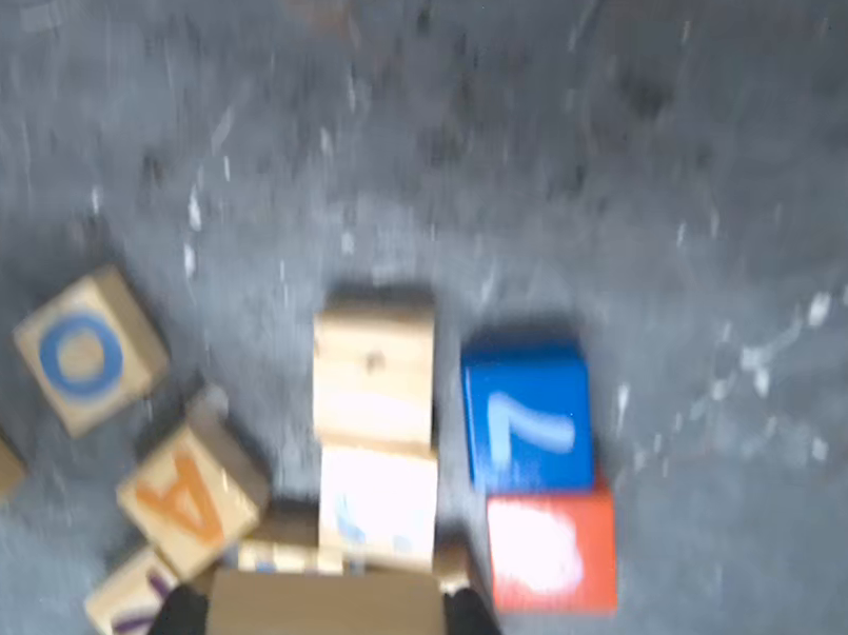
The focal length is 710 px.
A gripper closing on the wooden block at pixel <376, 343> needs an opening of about 30 mm.
